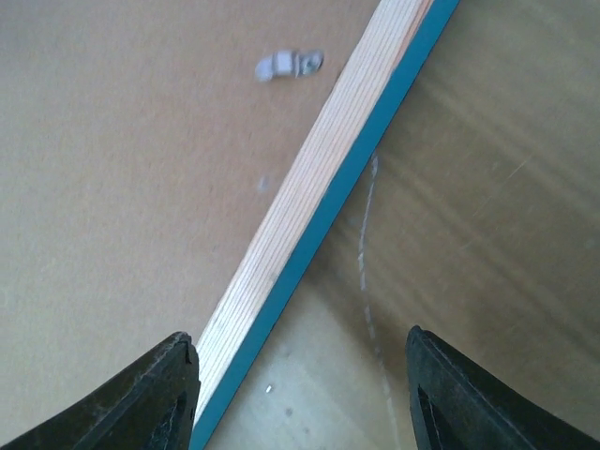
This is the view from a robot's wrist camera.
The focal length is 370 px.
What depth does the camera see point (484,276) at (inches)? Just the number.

4.3

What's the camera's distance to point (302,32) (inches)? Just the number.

5.3

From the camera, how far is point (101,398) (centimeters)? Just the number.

6.1

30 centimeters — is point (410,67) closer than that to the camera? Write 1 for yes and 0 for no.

1

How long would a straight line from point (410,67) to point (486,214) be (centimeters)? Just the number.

5.1

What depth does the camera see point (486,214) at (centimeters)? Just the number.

11.0

